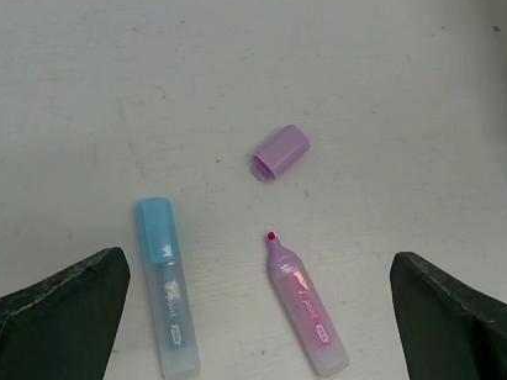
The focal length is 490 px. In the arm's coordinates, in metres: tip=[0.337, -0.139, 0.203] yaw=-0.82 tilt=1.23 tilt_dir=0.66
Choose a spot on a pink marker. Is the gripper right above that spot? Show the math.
Pink marker: pixel (288, 273)
Going straight down, the gripper lands at: (202, 322)
Offset right in the picture ≈ 0.054 m
Offset up in the picture ≈ 0.032 m
Picture right, in the arm's axes = (cos(yaw), sin(yaw)) = (cos(-0.82), sin(-0.82)) = (0.682, -0.731)
Picture up, in the arm's axes = (-sin(yaw), cos(yaw)) = (0.731, 0.682)
Move = offset right · picture right + offset up · picture up = 0.054 · (0.682, -0.731) + 0.032 · (0.731, 0.682) = (0.060, -0.018) m
Goal = tip + move = (0.337, -0.139) + (0.060, -0.018) = (0.397, -0.157) m
Length of the move = √(0.060² + (-0.018)²) = 0.063 m
Lined up (within 0.02 m)? 0.063 ≥ 0.02, so no
